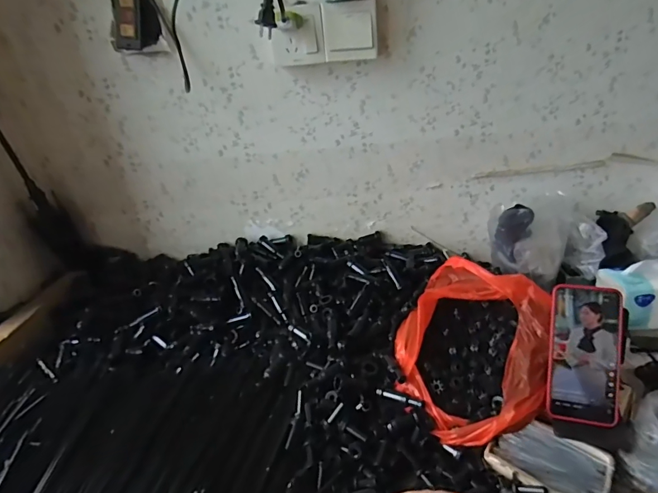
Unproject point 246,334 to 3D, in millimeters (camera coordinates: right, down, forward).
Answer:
(-139, 149, 717)

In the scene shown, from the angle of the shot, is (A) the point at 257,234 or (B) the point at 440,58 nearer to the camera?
(B) the point at 440,58

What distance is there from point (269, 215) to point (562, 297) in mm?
562

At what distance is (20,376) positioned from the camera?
611mm

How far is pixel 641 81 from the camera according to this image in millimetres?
694

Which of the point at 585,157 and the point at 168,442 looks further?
the point at 585,157

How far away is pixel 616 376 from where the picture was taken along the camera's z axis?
47.4 centimetres

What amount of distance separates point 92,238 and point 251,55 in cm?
50.5

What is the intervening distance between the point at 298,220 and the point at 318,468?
0.479 m

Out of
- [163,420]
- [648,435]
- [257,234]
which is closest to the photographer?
[648,435]

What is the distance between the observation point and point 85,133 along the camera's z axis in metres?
0.803

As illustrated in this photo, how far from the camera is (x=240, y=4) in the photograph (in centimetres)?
69.3

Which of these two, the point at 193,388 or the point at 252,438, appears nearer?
the point at 252,438

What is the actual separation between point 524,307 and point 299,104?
0.514 metres

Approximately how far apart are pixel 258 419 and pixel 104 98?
62.2cm

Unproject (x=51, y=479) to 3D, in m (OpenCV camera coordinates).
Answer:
(-0.317, 0.268, 0.500)

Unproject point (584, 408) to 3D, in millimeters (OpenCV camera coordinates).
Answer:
(310, 196, 482)

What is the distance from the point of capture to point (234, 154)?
0.811 meters

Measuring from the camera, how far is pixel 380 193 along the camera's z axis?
82.2 cm

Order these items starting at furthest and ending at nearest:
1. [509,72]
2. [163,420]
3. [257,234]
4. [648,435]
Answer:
[257,234] → [509,72] → [163,420] → [648,435]

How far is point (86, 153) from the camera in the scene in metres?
0.820

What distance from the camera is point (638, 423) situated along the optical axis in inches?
19.34

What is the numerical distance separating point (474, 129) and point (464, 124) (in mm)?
23
